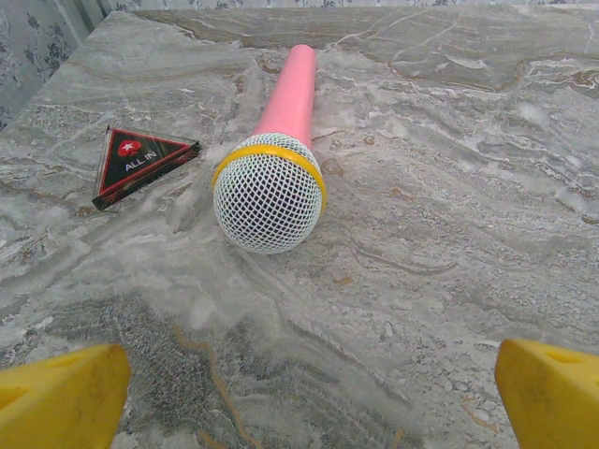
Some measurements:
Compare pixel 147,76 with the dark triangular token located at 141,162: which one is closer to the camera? dark triangular token located at 141,162
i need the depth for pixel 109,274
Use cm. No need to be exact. 18
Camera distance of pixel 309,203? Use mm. 160
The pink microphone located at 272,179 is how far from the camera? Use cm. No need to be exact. 15
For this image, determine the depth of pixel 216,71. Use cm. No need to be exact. 29
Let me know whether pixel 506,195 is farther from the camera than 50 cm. No
